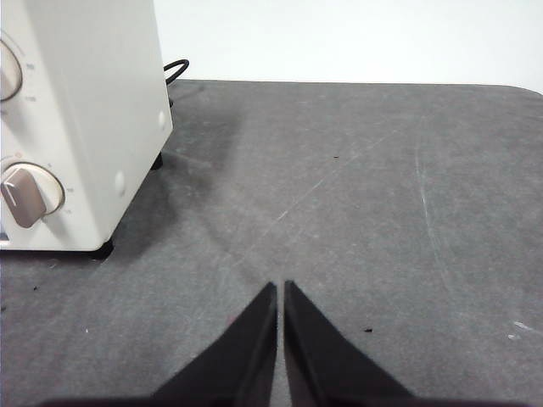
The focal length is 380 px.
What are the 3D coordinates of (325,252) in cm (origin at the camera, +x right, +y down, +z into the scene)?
(3.8, 4.1, 31.3)

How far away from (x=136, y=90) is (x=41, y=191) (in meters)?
0.122

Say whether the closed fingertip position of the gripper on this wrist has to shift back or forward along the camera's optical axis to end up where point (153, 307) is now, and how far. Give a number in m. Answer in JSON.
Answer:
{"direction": "forward", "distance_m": 0.139}

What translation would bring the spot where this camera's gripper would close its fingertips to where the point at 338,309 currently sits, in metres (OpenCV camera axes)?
(0.041, 0.044, 0.141)

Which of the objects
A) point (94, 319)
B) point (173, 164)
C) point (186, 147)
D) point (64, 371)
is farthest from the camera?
point (186, 147)

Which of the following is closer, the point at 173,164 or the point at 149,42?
the point at 149,42

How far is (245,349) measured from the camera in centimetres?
8.1

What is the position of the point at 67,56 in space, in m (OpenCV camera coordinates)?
(-0.117, -0.081, 0.213)

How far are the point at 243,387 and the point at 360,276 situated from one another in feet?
0.762

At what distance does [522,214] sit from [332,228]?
18.2 centimetres

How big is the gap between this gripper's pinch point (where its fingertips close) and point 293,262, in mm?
180

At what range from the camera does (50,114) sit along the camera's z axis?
0.211 m

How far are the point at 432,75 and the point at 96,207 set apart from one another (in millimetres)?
609

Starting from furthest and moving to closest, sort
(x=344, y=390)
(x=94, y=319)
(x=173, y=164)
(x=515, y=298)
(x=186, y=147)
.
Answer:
(x=186, y=147) → (x=173, y=164) → (x=515, y=298) → (x=94, y=319) → (x=344, y=390)

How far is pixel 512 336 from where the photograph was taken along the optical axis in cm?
24.7

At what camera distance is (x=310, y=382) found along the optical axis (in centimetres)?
7.6

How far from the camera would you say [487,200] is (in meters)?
0.378

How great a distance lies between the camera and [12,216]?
0.822ft

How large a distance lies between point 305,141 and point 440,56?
33.7 centimetres

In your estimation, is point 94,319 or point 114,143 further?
point 114,143

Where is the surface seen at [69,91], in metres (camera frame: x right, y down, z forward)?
(-0.118, -0.063, 0.217)

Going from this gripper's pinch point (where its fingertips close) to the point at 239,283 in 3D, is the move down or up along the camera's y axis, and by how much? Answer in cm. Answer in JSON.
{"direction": "down", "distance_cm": 3.1}

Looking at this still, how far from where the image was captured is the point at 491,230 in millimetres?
339

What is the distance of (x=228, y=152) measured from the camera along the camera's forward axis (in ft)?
1.494

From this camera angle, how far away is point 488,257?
0.310 metres

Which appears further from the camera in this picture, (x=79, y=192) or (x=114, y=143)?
(x=114, y=143)

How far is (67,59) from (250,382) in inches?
8.34
